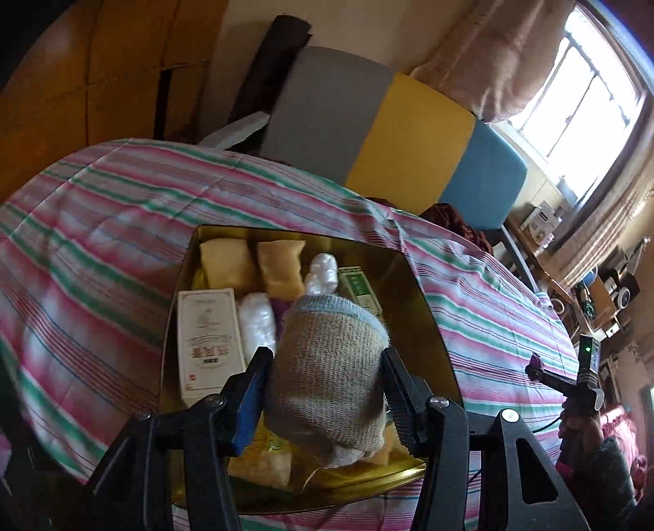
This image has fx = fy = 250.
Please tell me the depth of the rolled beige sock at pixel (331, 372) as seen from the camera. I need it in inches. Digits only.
3.9
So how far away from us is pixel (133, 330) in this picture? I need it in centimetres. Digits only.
20.3
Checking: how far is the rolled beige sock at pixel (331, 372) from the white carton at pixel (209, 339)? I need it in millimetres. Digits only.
124
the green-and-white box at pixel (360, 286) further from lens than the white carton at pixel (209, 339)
Yes
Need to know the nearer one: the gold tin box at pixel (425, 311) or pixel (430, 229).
gold tin box at pixel (425, 311)
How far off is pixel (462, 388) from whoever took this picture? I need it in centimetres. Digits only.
29.4
